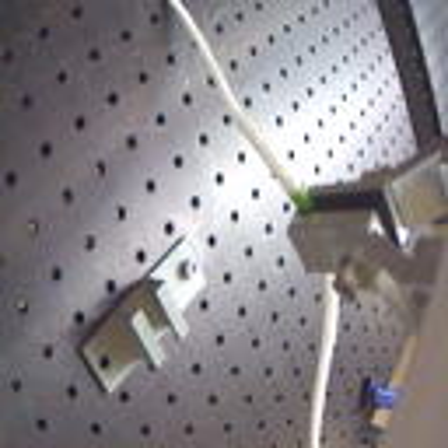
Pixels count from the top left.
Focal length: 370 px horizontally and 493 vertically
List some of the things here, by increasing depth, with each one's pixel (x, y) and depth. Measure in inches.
- silver metal bracket: [134, 334]; 8.1 in
- blue plastic part: [383, 397]; 15.1 in

